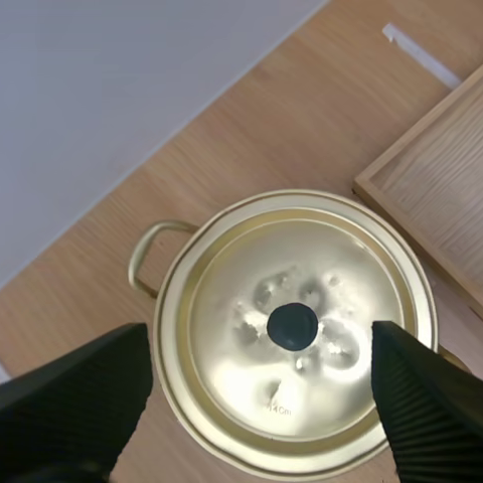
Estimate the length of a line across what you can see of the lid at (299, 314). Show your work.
True span ≈ 17.0 cm
Edge pixels: (224, 458), (357, 205)
Apparent span = √((357 - 224)² + (458 - 205)²) = 286 px
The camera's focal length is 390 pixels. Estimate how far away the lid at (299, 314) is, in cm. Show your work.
Distance = focal length × true span / apparent span = 390 × 17.0 / 286 = 23.2 cm
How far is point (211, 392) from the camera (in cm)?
23.8
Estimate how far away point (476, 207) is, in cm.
30.7
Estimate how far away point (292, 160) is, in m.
0.34
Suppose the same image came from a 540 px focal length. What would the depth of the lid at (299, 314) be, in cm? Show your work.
Distance = focal length × true span / apparent span = 540 × 17.0 / 286 = 32.1 cm
